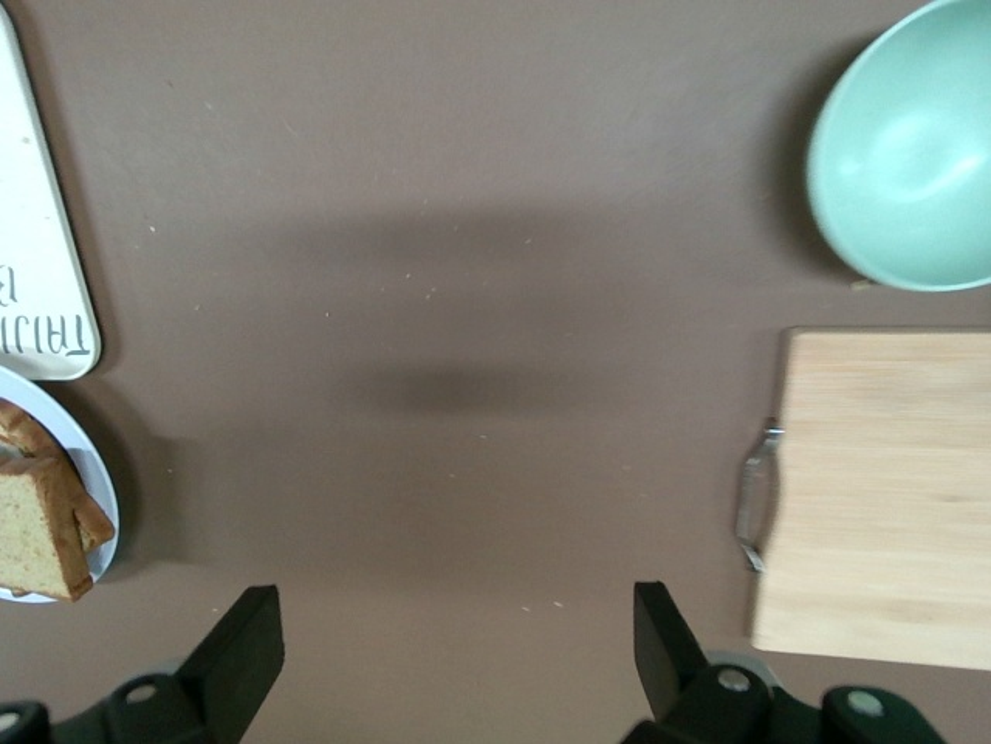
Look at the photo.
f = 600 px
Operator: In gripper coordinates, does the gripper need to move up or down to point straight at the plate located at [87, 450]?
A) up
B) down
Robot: B)
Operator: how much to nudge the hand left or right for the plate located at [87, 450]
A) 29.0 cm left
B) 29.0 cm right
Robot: A)
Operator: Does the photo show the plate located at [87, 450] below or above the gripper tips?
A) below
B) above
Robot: B)
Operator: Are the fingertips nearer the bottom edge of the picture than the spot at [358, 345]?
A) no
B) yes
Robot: B)
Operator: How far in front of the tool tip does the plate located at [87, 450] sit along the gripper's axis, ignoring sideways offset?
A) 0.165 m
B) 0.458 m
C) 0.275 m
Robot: C)
